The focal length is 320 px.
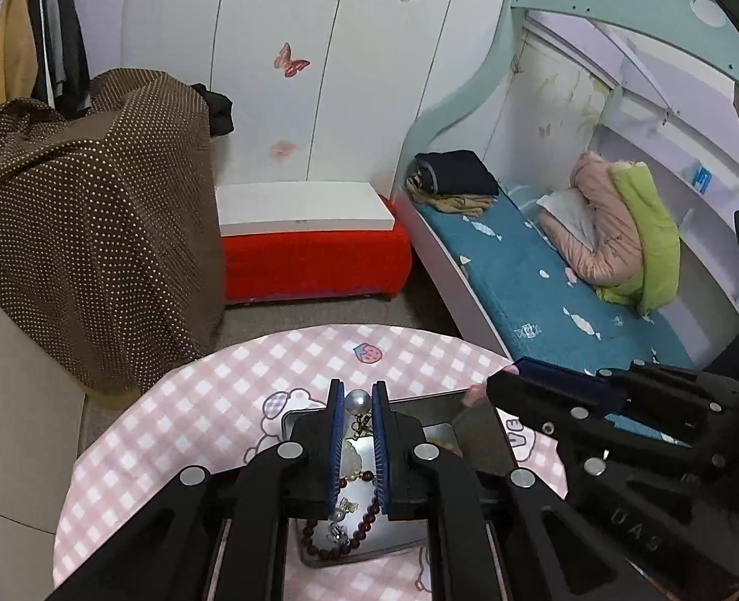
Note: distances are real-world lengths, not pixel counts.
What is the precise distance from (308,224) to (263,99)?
19.79 inches

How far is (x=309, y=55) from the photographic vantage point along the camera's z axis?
827 mm

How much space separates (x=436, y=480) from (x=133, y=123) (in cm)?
59.9

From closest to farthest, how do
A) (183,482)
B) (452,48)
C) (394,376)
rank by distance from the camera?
(183,482)
(394,376)
(452,48)

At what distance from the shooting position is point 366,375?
0.277 meters

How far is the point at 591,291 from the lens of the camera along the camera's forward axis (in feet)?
3.330

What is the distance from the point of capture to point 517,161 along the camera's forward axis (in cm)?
134.9

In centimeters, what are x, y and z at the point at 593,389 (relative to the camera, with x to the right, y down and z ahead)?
(9.5, 3.6, 10.5)

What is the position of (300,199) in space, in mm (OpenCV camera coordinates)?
(-244, -364, 1079)

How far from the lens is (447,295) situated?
99.6 cm

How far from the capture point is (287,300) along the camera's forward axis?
122.0 cm

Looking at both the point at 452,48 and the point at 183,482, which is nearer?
the point at 183,482

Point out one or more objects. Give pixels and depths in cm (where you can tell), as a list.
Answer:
- dark red bead bracelet [351,532]
- teal sheet [537,289]: 92.7 cm
- pearl earring [357,402]: 12.5 cm
- grey metal tin [480,443]: 21.0 cm
- pink checked cloth [234,375]: 24.9 cm

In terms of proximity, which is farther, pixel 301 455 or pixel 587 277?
pixel 587 277

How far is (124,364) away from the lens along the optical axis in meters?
0.520

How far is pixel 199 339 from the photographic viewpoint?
626 millimetres

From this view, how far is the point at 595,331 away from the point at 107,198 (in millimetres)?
1276

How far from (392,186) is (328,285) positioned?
534 millimetres
